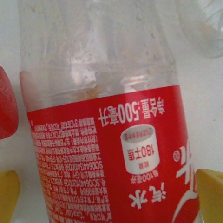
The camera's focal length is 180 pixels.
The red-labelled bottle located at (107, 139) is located 5 cm from the end effector's fingertips.
